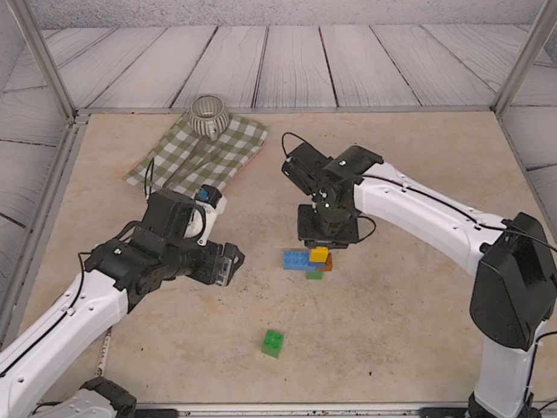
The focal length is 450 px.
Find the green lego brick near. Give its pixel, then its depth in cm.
(272, 343), 81.2 cm
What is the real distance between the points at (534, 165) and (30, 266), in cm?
119.9
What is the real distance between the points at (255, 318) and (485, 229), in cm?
51.4
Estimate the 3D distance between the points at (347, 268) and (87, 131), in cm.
75.2
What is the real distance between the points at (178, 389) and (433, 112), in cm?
91.8
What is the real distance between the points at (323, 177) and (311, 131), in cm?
58.4
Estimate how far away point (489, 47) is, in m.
1.133
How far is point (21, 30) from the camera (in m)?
1.039
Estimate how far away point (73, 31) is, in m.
1.086
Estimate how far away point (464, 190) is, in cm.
106.8
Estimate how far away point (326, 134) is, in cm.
118.5
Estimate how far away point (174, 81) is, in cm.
120.8
